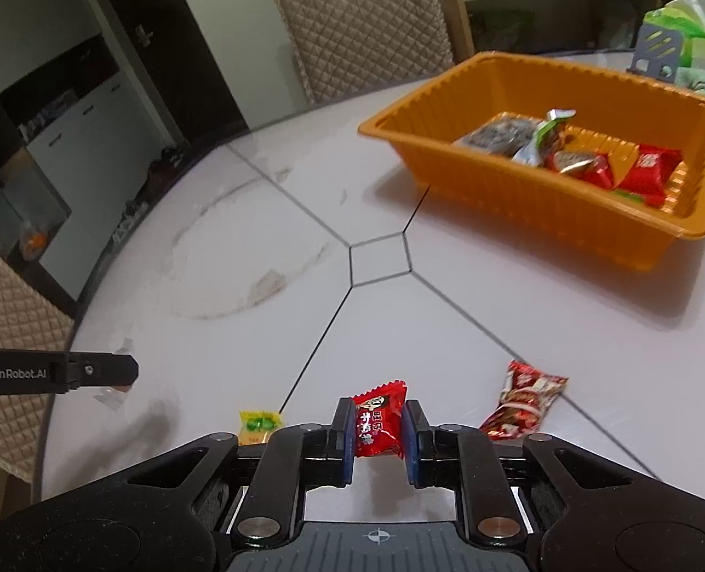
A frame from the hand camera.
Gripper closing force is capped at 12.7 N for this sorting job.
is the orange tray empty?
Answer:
No, it has packets in it.
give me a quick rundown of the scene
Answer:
A black gripper is holding a small red packet over a light tabletop with dark lines. A yellow packet and a red-brown packet lie nearby, and an orange tray with several wrapped items sits toward the back right. Quilted chairs, a dark door and white cabinets are in the background.
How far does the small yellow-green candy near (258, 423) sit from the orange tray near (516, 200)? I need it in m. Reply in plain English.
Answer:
I'd say 0.232 m.
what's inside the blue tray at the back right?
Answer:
The tray is orange, and it holds a few wrapped packets, some of them red.
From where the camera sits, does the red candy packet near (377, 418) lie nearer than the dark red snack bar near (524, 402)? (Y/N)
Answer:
Y
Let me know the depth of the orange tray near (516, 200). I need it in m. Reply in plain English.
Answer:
Its depth is about 0.275 m.
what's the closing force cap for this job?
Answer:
12.7 N
